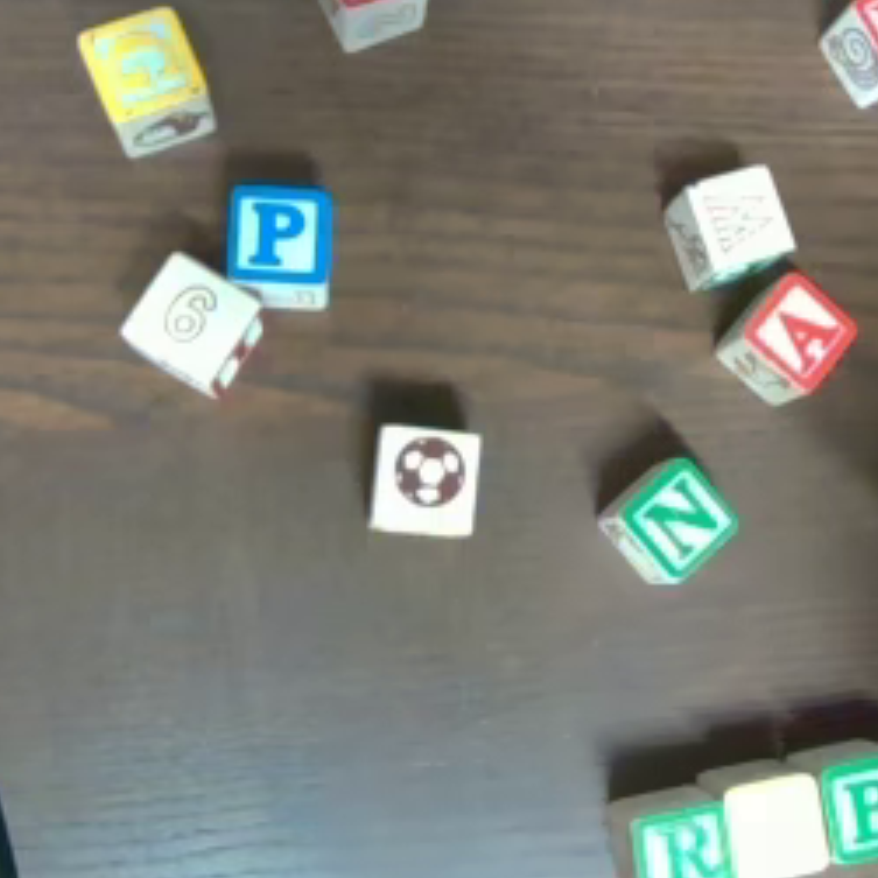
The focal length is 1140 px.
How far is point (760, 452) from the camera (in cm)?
39.3
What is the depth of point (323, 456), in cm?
36.5
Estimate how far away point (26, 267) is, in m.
0.355
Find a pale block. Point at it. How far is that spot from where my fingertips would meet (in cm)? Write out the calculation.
Where the fingertips would meet: at (539, 847), depth ~ 9.5 cm
Pale block: at (771, 834), depth ~ 34.4 cm
Forward = object depth - fingertip depth = 34.4 - 9.5 = 24.9 cm
Right of the fingertips ~ 6.8 cm
Down from the fingertips ~ 8.4 cm
Total distance = sqrt(forward**2 + right**2 + down**2) = sqrt(24.9**2 + 6.8**2 + 8.4**2) = 27.1 cm
